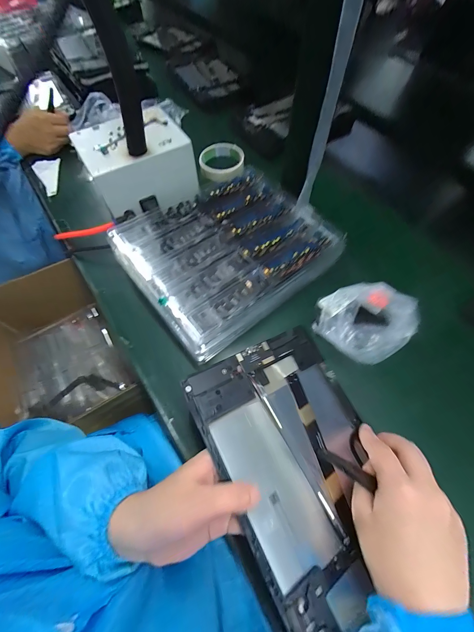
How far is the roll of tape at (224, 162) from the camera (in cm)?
53.2
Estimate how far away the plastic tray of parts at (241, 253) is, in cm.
38.3
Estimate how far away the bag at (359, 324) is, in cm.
34.3
